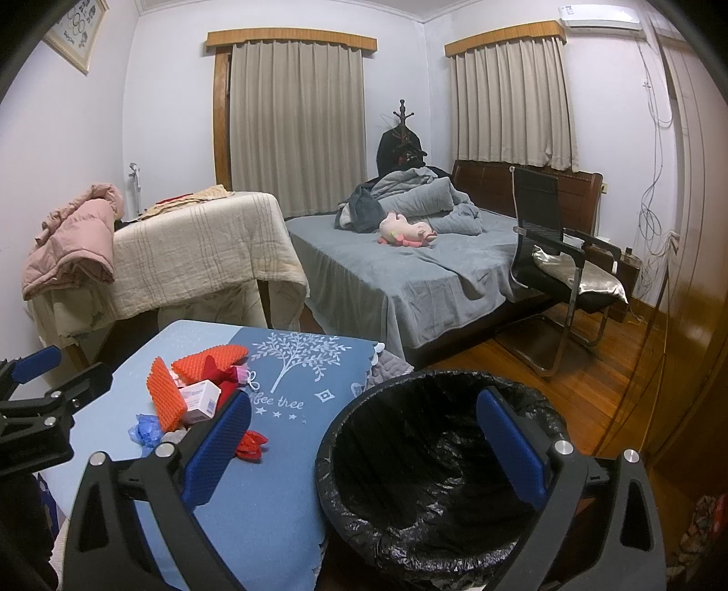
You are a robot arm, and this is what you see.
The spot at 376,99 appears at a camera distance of 255 cm.
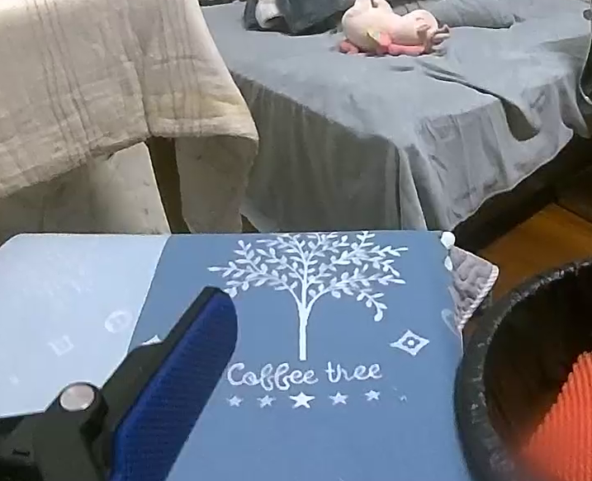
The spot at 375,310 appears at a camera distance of 48 cm.
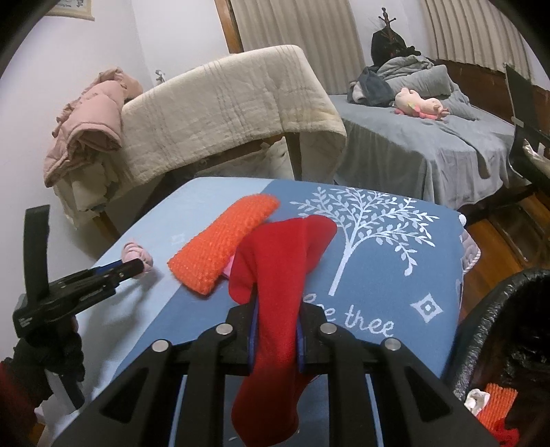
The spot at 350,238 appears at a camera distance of 23 cm.
